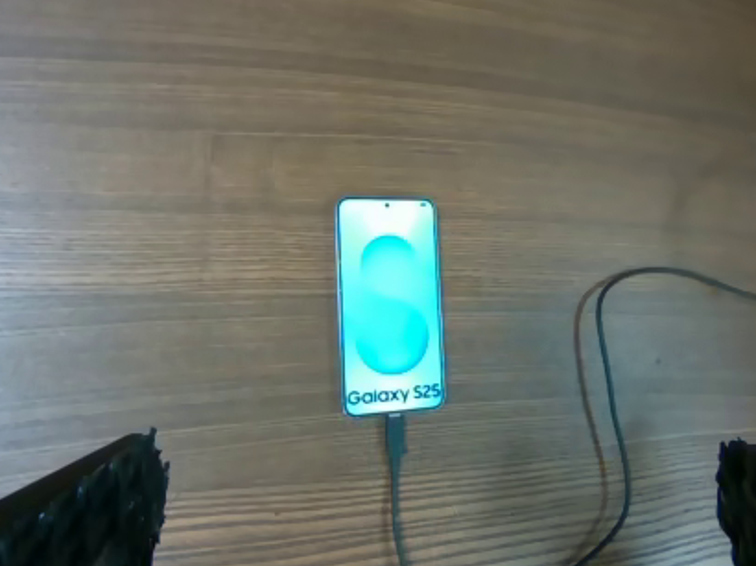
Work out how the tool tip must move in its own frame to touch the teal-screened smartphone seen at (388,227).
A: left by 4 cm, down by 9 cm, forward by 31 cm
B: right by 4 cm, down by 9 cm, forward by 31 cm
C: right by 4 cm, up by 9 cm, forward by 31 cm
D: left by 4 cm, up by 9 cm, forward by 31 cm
A
